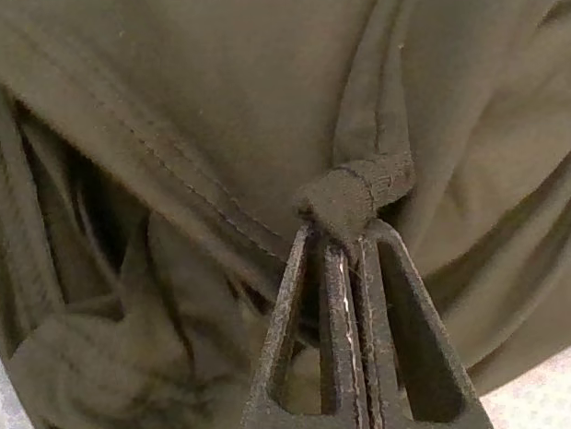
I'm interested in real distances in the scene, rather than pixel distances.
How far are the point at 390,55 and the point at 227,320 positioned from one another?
0.092 metres

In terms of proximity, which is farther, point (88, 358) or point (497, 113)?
point (497, 113)

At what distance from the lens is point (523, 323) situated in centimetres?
20.4

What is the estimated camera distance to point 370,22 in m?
0.187

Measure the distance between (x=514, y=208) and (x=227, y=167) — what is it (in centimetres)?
10.2

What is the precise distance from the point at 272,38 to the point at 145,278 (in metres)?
0.080

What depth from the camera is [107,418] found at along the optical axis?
151 millimetres

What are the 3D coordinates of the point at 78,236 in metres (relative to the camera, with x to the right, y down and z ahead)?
(-0.056, 0.006, 0.162)

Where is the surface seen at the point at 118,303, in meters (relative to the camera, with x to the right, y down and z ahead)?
(-0.044, 0.024, 0.159)

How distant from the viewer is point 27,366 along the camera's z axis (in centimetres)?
15.0

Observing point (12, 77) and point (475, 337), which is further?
point (475, 337)

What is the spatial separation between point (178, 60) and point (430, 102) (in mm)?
73

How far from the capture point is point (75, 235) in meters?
0.162

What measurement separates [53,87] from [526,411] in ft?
0.639

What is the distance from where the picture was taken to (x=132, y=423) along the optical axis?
15.2 cm

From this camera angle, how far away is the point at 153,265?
16.3cm

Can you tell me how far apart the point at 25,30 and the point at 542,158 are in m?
0.161

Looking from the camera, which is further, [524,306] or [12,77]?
[524,306]

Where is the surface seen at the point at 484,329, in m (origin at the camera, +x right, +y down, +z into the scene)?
(0.065, 0.038, 0.192)

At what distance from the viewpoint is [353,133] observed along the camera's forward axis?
0.562ft

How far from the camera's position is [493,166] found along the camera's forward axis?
0.642 feet
